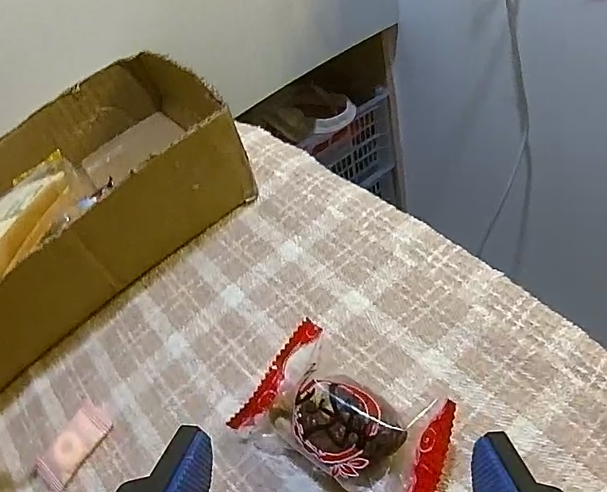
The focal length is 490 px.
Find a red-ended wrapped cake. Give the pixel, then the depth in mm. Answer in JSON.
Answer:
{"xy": [346, 427], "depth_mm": 162}

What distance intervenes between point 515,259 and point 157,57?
69.3 centimetres

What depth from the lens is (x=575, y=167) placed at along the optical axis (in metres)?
0.582

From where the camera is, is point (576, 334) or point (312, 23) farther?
point (312, 23)

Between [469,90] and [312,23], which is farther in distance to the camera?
[469,90]

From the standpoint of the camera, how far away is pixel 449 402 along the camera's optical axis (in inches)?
6.30

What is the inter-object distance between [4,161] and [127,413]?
0.240 meters

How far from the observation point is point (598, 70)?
47.0 centimetres

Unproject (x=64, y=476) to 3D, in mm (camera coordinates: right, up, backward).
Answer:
(-120, -108, -200)

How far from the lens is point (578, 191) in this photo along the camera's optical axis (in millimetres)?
602

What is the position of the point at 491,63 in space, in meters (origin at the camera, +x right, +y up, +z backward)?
(0.249, 0.257, -0.600)

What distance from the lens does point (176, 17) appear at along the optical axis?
47.9 cm

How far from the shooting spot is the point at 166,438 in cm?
20.6

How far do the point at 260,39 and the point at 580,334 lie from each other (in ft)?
1.660

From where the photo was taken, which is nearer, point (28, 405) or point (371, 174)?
point (28, 405)

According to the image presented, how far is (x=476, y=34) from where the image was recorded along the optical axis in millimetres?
590

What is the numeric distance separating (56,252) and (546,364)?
0.235m

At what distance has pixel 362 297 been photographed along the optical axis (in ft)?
0.760
